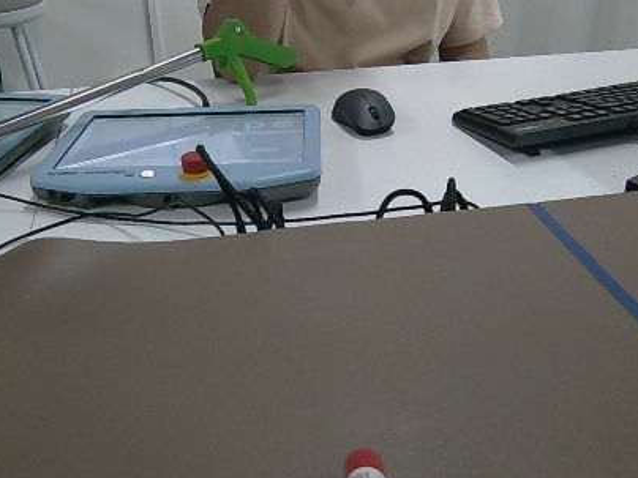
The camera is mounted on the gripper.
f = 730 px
Of point <180, 221> and point <166, 256>, nearest the camera position is point <166, 256>.
Looking at point <619, 169> and point <390, 60>, the camera sits closer to point <619, 169>.
Measured point to point, point <390, 287> and point <619, 169> are 49 cm apart.
The camera is separated from point <487, 166> by 82 cm.
Along the camera's viewing axis, point <218, 351> is 38 cm out.
Point <390, 287> is at a depth of 43 cm.
